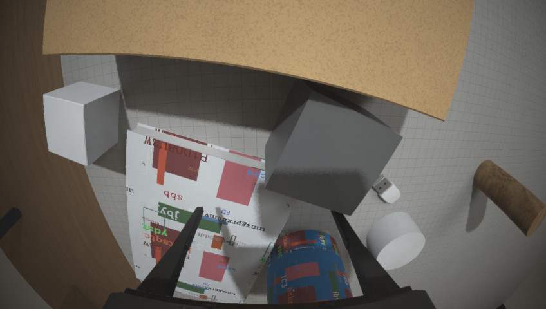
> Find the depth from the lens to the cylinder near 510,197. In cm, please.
12.6 cm
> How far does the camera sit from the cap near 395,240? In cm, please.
16.6 cm
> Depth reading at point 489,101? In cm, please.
14.3 cm
